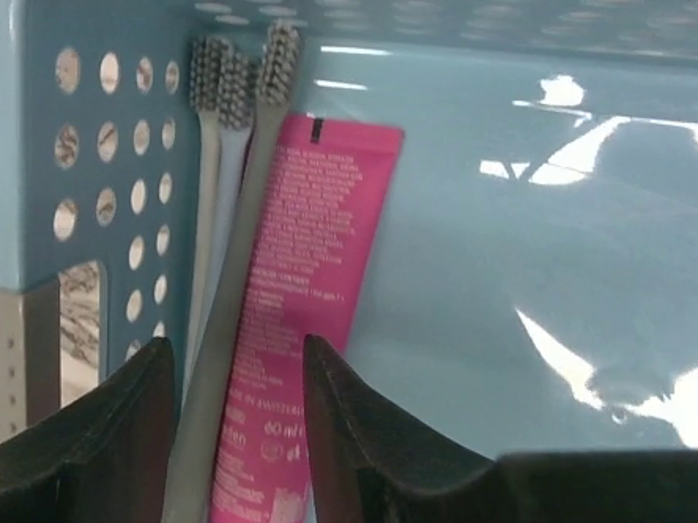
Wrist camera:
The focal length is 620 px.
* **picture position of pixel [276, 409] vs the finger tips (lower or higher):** lower
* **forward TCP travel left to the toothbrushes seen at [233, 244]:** 1.4 in
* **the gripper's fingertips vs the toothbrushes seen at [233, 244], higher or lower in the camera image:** lower
